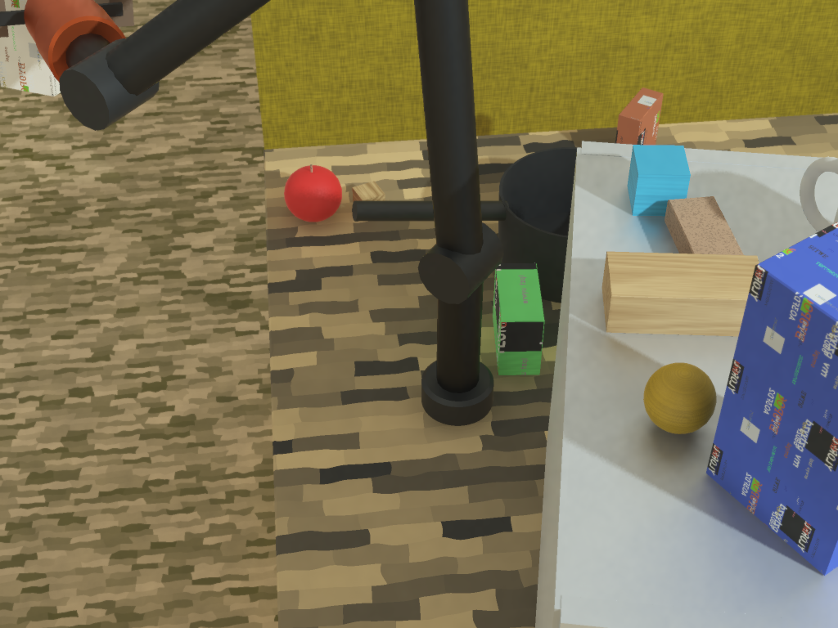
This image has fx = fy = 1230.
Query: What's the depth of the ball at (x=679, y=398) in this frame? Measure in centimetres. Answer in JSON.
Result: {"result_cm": 71.7}
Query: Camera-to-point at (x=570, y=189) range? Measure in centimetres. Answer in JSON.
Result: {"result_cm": 146.2}
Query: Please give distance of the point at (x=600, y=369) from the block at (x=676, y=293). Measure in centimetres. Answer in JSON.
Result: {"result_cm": 7.0}
